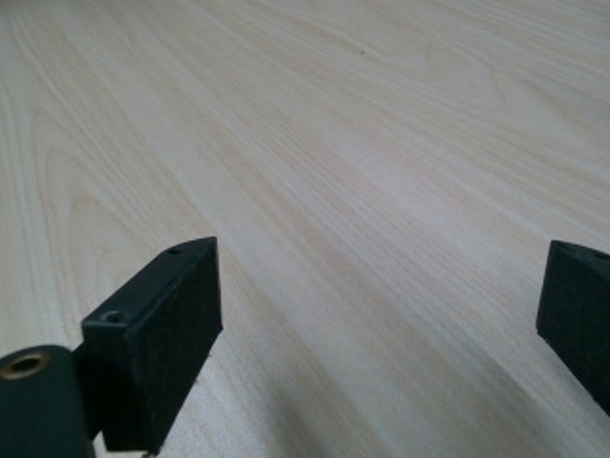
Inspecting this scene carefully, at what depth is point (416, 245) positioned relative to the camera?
0.449 feet

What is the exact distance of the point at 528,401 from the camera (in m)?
0.10

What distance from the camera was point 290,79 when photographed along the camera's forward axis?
0.21m

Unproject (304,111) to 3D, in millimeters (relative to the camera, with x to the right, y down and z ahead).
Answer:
(0, -54, 193)

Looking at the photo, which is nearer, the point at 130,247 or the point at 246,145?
the point at 130,247

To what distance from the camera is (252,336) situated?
0.13 metres

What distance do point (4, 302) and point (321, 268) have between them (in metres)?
0.11

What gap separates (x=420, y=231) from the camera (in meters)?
0.14

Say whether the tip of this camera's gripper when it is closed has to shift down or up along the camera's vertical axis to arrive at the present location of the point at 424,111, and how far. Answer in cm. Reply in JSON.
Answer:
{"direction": "up", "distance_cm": 5.8}

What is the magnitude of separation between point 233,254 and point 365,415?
7.0 cm

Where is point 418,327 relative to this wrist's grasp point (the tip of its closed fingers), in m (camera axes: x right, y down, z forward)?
(0.015, 0.022, 0.008)

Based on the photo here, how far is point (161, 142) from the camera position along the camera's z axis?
0.642ft

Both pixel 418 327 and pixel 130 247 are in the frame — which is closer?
pixel 418 327

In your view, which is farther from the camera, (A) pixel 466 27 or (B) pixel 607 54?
(A) pixel 466 27

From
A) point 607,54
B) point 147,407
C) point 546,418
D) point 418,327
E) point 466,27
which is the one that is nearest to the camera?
point 147,407

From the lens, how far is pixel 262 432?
110mm

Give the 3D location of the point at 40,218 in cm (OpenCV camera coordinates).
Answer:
(-10.7, -0.4, 17.7)

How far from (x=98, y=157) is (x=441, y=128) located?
0.15m

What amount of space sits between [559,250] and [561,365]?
1.61 inches

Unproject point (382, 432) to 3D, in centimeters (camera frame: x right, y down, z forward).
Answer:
(2.0, 5.2, 10.4)

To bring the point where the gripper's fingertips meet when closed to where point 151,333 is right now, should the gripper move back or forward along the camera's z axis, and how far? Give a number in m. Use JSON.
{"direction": "back", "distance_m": 0.046}

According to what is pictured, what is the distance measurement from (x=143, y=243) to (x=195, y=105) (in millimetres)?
84

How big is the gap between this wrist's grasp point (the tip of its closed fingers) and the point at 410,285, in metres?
0.03

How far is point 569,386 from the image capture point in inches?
4.01

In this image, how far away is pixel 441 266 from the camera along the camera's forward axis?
0.428ft

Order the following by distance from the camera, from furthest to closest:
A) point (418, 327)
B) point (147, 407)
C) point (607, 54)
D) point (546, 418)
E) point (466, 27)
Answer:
point (466, 27)
point (607, 54)
point (418, 327)
point (546, 418)
point (147, 407)

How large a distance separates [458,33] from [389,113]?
0.08 metres
